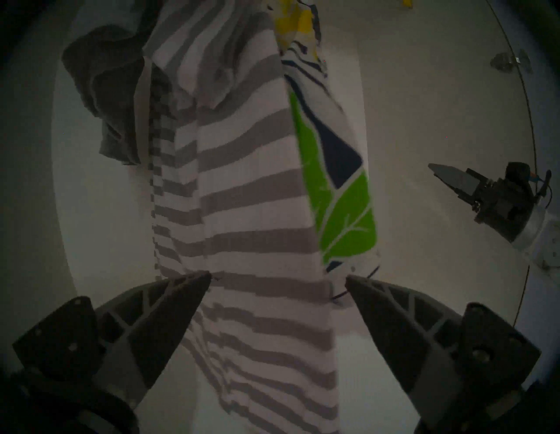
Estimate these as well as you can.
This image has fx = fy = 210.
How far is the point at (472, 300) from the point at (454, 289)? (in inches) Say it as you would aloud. Two inches
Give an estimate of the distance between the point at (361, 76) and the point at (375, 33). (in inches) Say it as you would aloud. Six inches
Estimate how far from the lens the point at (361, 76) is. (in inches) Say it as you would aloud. Twenty-nine inches
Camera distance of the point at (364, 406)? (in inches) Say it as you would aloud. Twelve inches
